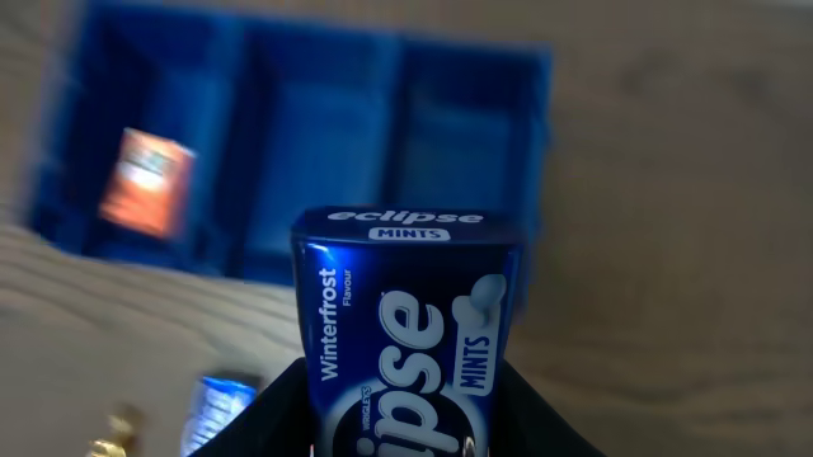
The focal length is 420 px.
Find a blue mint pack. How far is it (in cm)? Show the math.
Location: (408, 274)
Edges: (301, 331), (507, 331)
Size in the image = 507 − 301 = 206 px
Real size ≈ 3.4 cm
Depth = focal length × real size / size in the image = 420 × 3.4 / 206 = 6.9 cm
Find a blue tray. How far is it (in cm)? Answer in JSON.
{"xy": [325, 116], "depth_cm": 32.8}
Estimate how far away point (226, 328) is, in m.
0.310
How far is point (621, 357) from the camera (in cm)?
30.4
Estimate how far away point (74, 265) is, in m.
0.318
